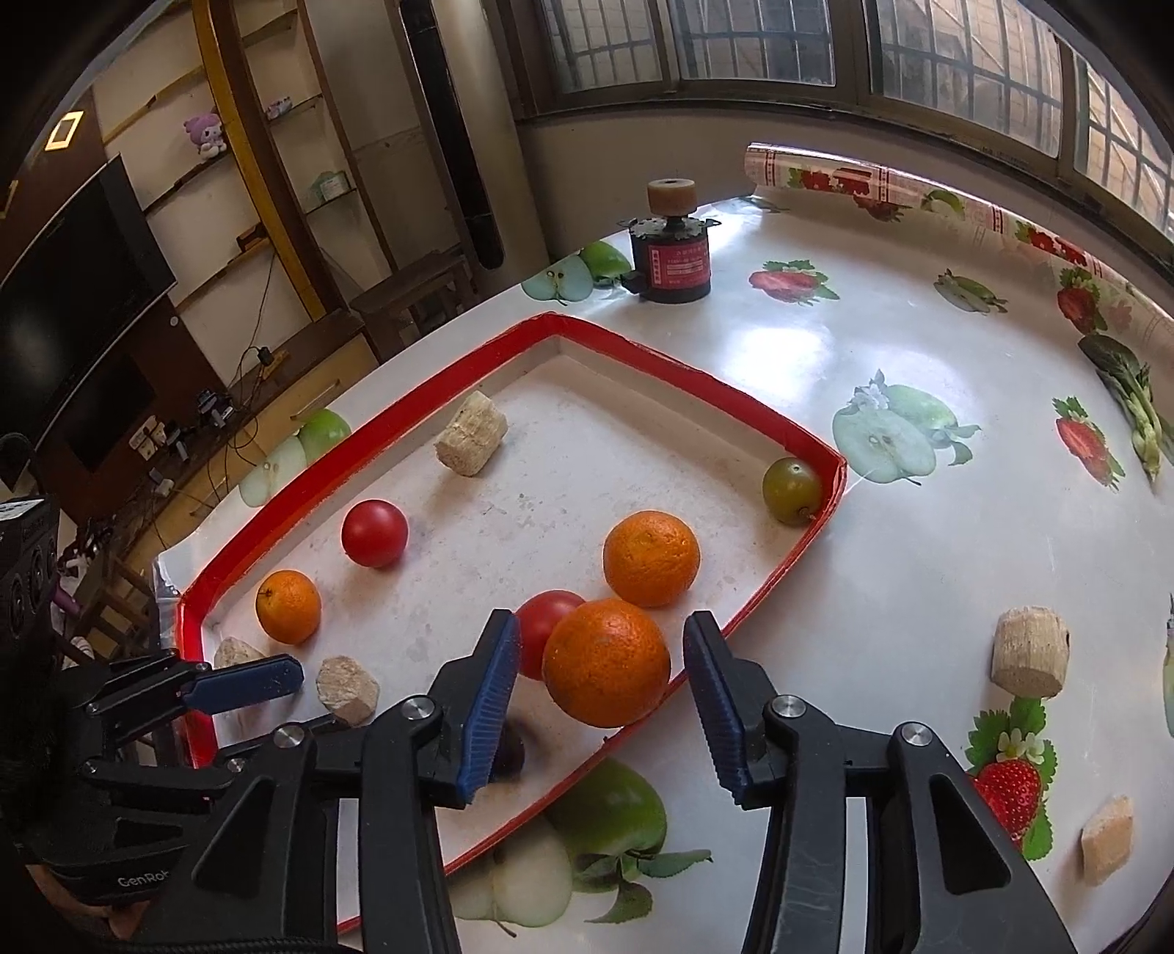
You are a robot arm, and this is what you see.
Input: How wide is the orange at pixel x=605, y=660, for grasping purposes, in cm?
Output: Just about 3.5 centimetres.
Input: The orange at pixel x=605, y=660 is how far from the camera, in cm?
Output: The camera is 11.1 centimetres from the orange at pixel x=605, y=660.
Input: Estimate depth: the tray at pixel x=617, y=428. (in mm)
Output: 230 millimetres.
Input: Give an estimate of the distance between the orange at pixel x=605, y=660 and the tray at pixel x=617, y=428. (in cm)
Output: About 14.3 centimetres apart.
